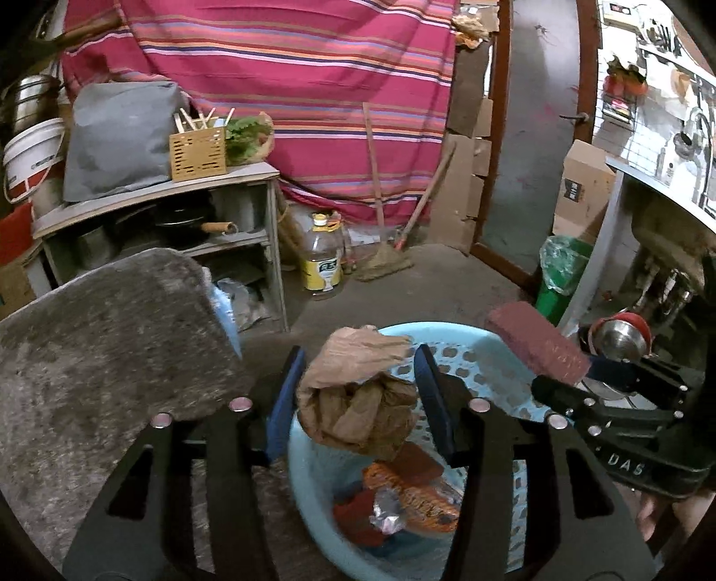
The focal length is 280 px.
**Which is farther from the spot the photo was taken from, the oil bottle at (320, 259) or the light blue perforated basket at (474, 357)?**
the oil bottle

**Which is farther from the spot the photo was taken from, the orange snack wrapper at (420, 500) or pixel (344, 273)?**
pixel (344, 273)

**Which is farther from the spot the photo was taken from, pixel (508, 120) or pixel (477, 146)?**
pixel (477, 146)

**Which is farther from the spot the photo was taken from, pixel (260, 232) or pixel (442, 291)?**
pixel (442, 291)

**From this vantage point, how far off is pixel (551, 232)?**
1079 millimeters

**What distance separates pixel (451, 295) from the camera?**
1219 millimeters

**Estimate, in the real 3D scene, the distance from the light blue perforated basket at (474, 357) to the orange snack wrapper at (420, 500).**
183 millimeters

